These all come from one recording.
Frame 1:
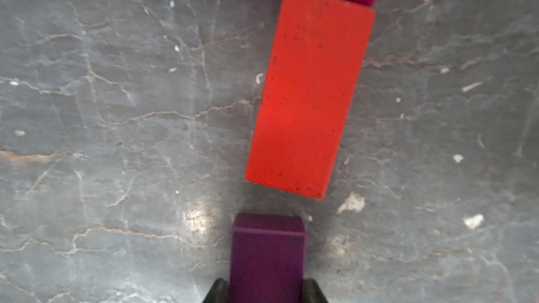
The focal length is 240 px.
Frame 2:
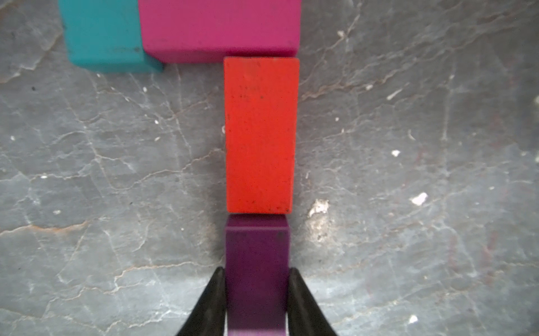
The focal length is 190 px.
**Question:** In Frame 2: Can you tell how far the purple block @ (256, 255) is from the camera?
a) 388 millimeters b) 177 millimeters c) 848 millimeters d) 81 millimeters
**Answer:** d

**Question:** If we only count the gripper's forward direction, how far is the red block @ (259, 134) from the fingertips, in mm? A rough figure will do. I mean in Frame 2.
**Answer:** 12 millimeters

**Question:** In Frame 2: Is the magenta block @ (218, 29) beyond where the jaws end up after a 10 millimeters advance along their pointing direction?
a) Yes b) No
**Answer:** a

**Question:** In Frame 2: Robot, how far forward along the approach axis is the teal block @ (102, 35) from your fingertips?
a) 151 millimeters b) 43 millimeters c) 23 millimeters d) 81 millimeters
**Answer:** c

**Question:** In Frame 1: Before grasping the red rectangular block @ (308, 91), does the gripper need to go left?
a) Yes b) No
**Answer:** b

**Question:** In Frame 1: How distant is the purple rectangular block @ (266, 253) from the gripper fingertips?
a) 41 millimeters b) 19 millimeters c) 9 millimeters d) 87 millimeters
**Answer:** b

